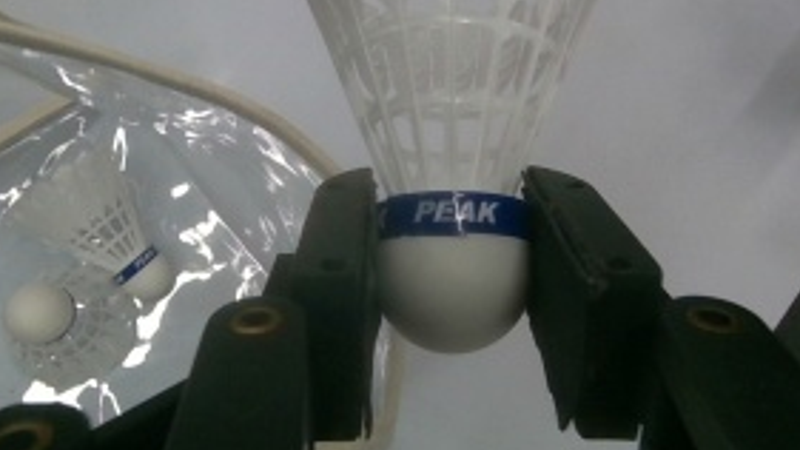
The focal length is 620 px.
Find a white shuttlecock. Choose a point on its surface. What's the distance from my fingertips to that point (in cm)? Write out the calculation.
Where the fingertips would meet: at (443, 223), depth: about 11.4 cm
White shuttlecock: at (72, 209), depth: about 31.2 cm
Ahead = object depth - fingertip depth = 31.2 - 11.4 = 19.8 cm
Right of the fingertips: about -17.1 cm
Down from the fingertips: about 0.6 cm
Total distance = sqrt(ahead^2 + right^2 + down^2) = sqrt(19.8^2 + (-17.1)^2 + 0.6^2) = 26.2 cm
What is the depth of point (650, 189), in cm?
42.4
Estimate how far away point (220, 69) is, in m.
0.376
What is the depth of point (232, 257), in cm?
34.9
